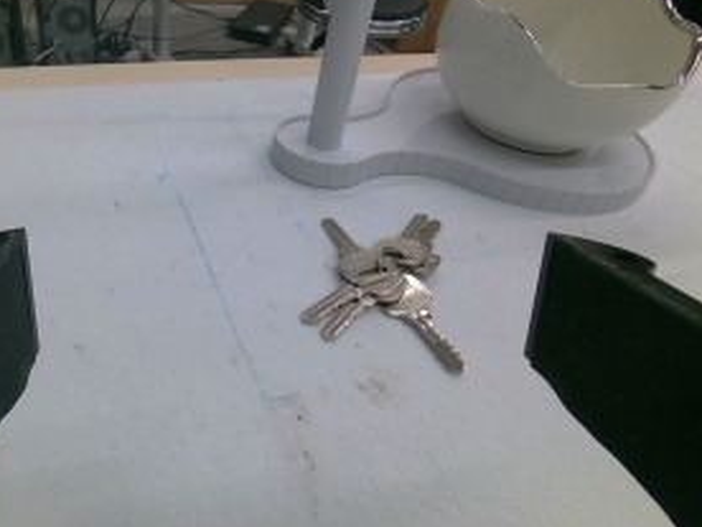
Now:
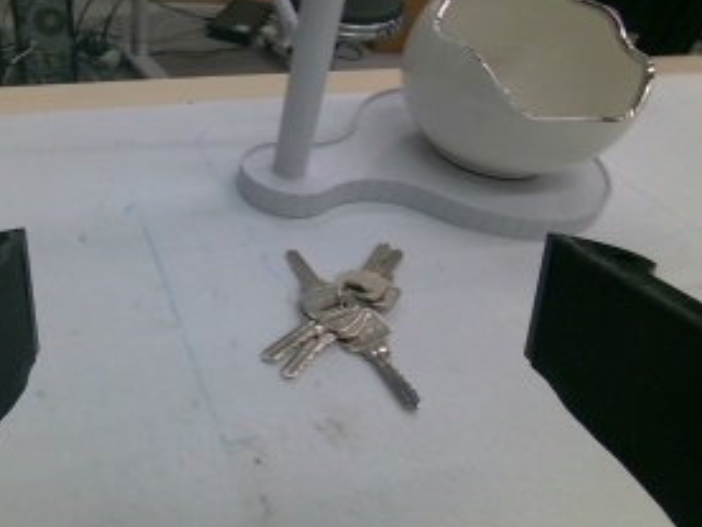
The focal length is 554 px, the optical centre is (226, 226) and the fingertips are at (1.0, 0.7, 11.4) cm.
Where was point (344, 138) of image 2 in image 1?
[378, 113]
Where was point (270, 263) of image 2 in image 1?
[307, 230]
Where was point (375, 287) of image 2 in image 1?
[415, 254]
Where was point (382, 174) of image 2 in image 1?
[419, 147]
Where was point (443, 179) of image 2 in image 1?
[481, 153]
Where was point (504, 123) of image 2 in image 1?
[546, 92]
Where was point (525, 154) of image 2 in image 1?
[567, 125]
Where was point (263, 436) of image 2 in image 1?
[304, 394]
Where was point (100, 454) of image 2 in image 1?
[139, 406]
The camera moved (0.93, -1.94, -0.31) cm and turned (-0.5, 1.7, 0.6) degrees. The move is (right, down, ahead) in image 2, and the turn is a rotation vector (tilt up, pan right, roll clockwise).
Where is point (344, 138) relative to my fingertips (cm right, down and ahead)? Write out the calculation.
Same point in image 1: (378, 113)
Lens distortion: small
Corrected for the turn = (378, 113) rotated by (0.5, -1.7, -0.6) degrees = (360, 107)
Disparity in y = 107 − 138 = -31 px
Pixels from centre = 107 − 226 = -119 px
Depth = (focal length × move down − pixels from centre × move ahead) / disparity = (554 × (-1.94) − (-119) × (-0.31)) / (-31) = (-1074.76 − 36.89) / (-31) = -1111.65 / (-31) = 35.9 cm
Right of the camera = (x − centre x) × depth / focal length = (344 − 226) × 35.9 / 554 = 7.6 cm
Down from the camera = (y − centre y) × depth / focal length = (138 − 226) × 35.9 / 554 = -5.7 cm
From the fingertips = (right, down, depth) − fingertips = (7.6, -5.7, 35.9) − (1.0, 0.7, 11.4) = (6.6, -6.4, 24.5) cm
Would the fingertips close on that exact spot? no
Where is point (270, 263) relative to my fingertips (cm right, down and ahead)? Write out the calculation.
Same point in image 1: (307, 230)
Lens distortion: small
Corrected for the turn = (307, 230) rotated by (0.5, -1.7, -0.6) degrees = (290, 224)
Disparity in y = 224 − 263 = -39 px
Pixels from centre = 224 − 226 = -2 px
Depth = (focal length × move down − pixels from centre × move ahead) / disparity = (554 × (-1.94) − (-2) × (-0.31)) / (-39) = (-1074.76 − 0.62) / (-39) = -1075.38 / (-39) = 27.6 cm
Right of the camera = (x − centre x) × depth / focal length = (270 − 226) × 27.6 / 554 = 2.2 cm
Down from the camera = (y − centre y) × depth / focal length = (263 − 226) × 27.6 / 554 = 1.8 cm
From the fingertips = (right, down, depth) − fingertips = (2.2, 1.8, 27.6) − (1.0, 0.7, 11.4) = (1.2, 1.1, 16.2) cm
Would the fingertips close on that exact spot? no
